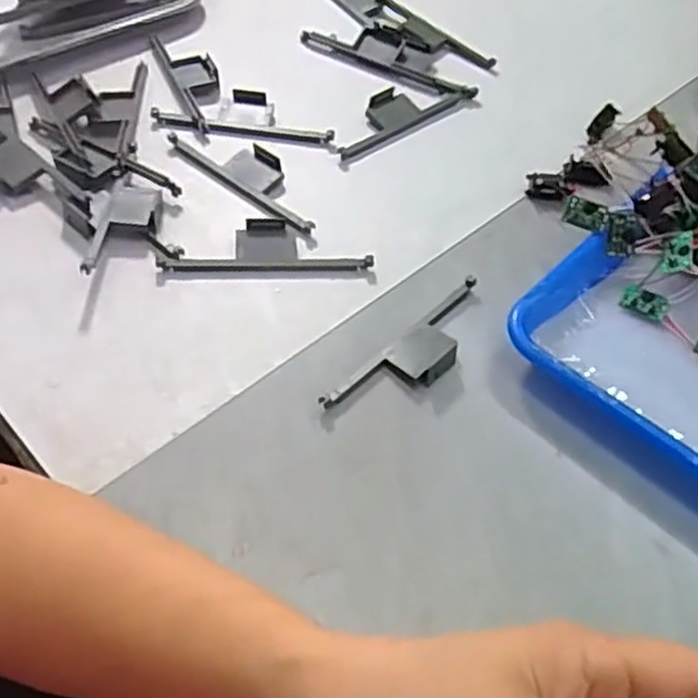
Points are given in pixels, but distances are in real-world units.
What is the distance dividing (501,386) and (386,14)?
41.8cm

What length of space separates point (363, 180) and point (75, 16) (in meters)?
0.294

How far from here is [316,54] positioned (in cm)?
65.5

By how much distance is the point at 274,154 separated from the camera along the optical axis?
0.526m

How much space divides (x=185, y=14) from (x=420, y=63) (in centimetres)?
21.5

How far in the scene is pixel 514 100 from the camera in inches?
24.61

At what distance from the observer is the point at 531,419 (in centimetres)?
42.7

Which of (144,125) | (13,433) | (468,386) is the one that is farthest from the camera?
(144,125)

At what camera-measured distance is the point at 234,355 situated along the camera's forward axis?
42.9 centimetres

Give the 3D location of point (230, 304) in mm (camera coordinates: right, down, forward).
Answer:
(-75, -29, 457)

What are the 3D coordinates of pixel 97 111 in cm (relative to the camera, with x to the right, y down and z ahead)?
(-18.6, -17.6, 53.3)

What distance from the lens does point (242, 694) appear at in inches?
8.85

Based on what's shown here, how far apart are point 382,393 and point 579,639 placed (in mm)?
224

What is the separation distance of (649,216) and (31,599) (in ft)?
1.394

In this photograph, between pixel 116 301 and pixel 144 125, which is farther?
pixel 144 125

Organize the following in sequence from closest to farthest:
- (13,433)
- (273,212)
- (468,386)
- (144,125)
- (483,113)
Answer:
1. (13,433)
2. (468,386)
3. (273,212)
4. (144,125)
5. (483,113)

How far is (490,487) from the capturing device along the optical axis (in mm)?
397

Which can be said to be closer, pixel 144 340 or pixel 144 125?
pixel 144 340

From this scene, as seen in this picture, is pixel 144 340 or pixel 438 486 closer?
pixel 438 486

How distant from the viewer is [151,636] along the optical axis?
242 mm

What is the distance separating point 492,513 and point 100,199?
0.323 m

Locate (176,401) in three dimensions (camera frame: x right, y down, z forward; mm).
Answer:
(-98, 30, 412)

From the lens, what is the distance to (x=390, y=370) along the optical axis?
0.431 meters
